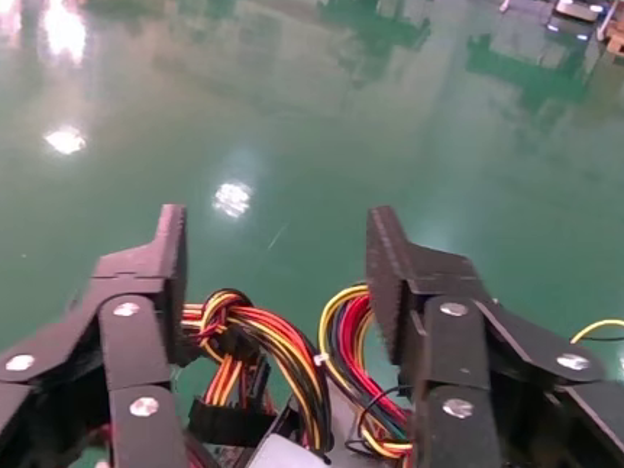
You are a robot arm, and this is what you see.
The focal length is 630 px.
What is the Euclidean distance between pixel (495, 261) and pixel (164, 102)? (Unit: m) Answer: 1.42 m
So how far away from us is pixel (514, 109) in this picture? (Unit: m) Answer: 3.39 m
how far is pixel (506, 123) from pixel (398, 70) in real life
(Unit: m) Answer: 0.63 m
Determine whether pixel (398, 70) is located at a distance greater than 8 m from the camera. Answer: No
